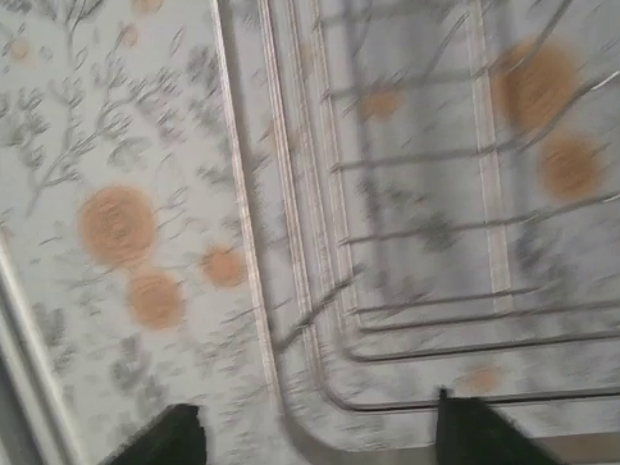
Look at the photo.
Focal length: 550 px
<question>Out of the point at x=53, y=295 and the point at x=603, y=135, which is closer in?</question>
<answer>the point at x=603, y=135</answer>
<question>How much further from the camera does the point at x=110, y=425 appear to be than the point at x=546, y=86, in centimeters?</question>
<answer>4.5 cm</answer>
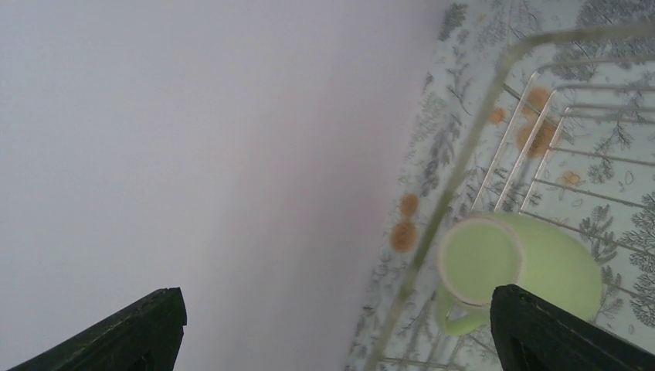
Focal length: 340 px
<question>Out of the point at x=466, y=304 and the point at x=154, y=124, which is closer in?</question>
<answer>the point at x=466, y=304</answer>
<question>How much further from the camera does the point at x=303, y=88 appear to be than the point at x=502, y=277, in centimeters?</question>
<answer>15.9 cm</answer>
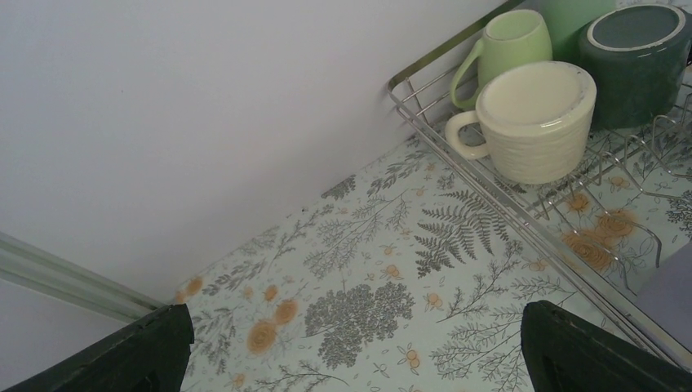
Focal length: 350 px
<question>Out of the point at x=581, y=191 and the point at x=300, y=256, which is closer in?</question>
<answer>the point at x=581, y=191</answer>
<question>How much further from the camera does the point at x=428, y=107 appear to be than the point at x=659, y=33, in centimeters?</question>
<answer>16.9 cm</answer>
